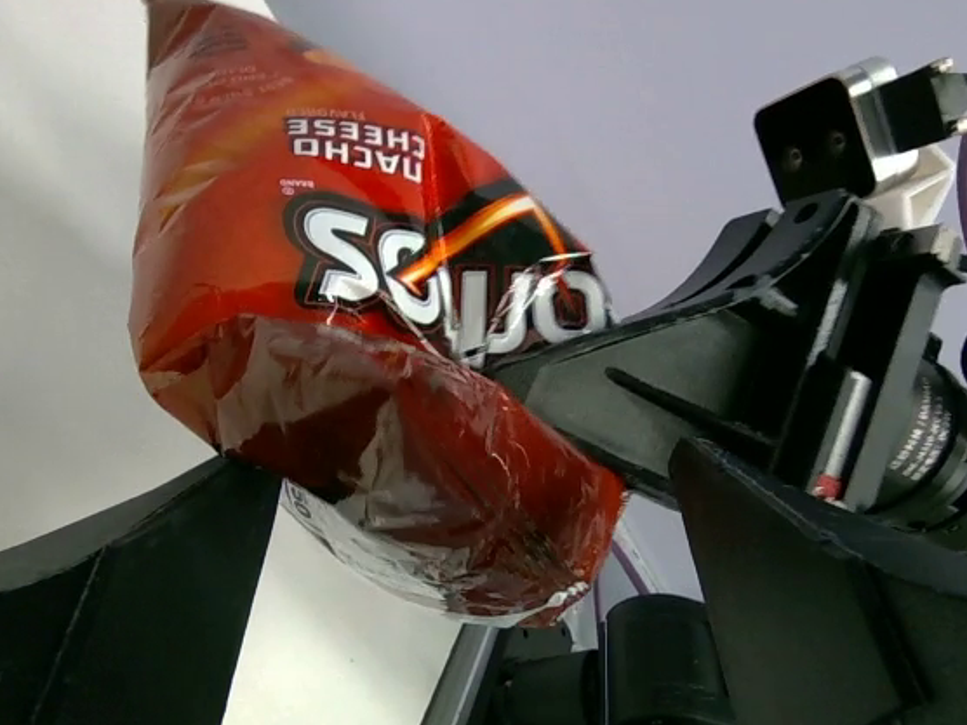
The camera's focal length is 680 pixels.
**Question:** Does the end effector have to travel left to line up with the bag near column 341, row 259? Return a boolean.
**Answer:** true

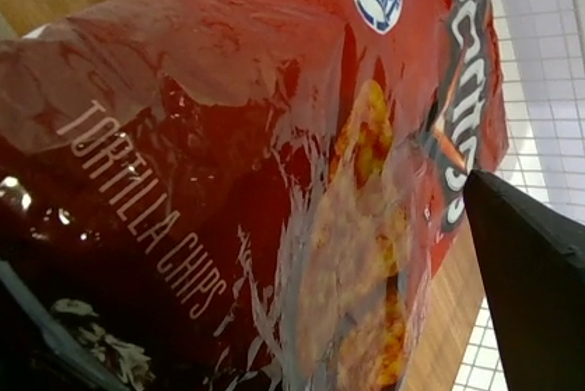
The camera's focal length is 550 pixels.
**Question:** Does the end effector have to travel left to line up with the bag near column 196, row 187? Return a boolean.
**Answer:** true

